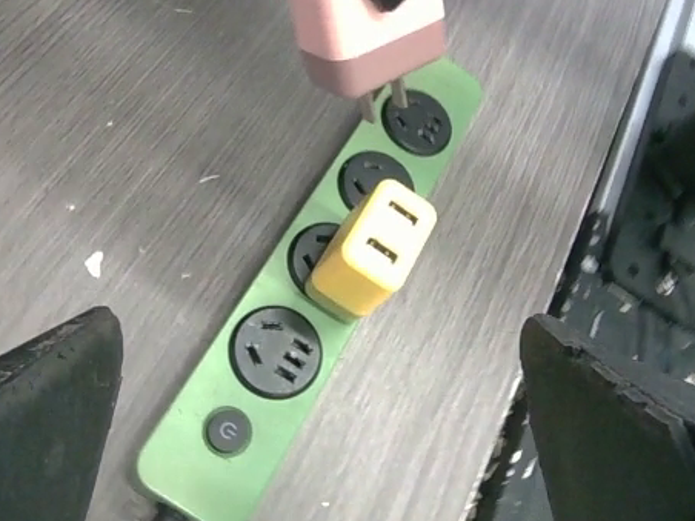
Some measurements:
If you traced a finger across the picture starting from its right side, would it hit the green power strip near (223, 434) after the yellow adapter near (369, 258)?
Yes
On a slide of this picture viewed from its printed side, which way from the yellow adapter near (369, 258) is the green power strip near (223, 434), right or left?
Left
